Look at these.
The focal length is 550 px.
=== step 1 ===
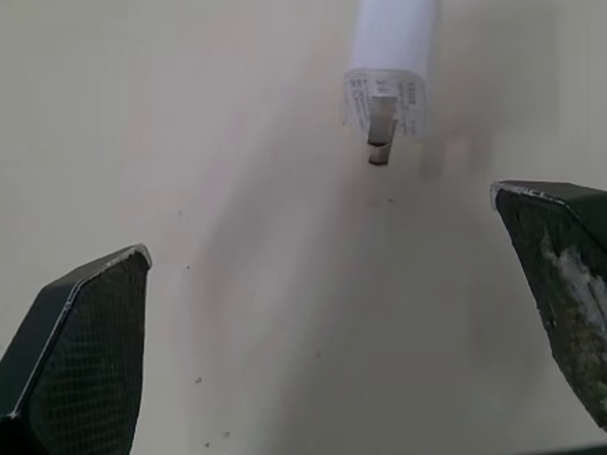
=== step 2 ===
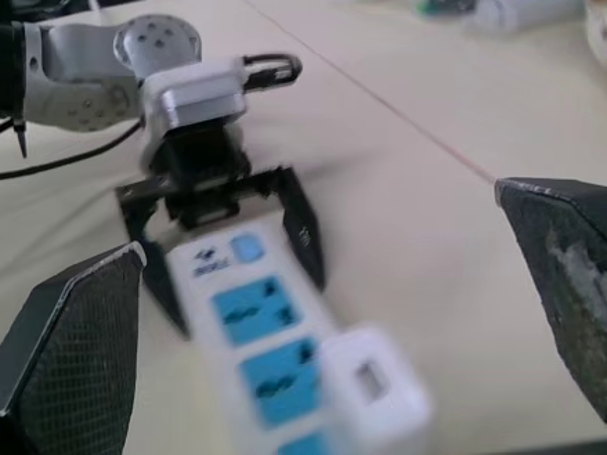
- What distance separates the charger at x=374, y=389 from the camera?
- Around 184 mm
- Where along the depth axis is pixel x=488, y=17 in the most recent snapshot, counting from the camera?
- Around 533 mm
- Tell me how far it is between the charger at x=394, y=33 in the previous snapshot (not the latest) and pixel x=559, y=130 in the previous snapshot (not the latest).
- Around 56 mm
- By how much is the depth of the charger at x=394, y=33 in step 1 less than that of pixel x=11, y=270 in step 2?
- 197 mm
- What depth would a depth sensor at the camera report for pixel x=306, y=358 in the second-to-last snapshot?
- Around 148 mm
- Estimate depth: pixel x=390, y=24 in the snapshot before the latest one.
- Around 131 mm
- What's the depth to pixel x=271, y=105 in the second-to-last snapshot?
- Around 174 mm
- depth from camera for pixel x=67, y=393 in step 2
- Around 67 mm
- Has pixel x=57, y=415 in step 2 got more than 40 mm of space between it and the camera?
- Yep
